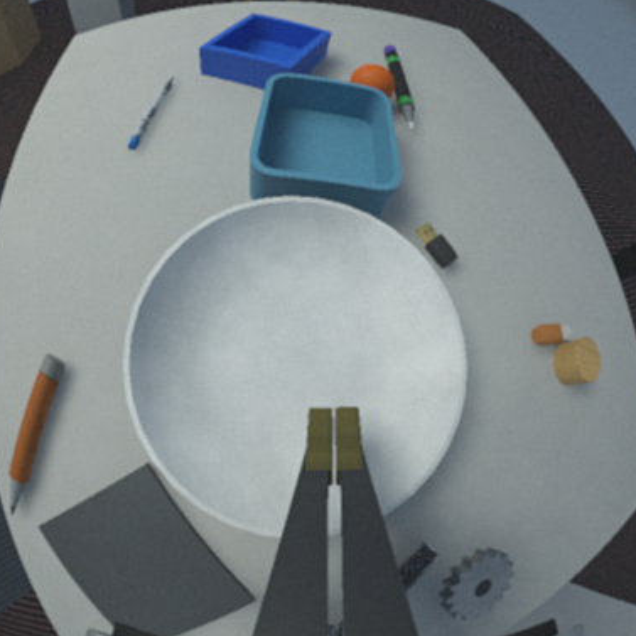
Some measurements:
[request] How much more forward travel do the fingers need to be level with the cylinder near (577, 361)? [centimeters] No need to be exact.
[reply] 5 cm
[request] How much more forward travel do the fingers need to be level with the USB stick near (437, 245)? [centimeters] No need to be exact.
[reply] 10 cm
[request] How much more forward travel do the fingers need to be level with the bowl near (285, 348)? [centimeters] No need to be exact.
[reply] 4 cm
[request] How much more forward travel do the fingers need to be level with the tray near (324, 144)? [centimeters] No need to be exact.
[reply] 15 cm
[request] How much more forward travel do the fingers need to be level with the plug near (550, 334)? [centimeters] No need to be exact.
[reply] 7 cm
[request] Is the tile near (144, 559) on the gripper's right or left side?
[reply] Left
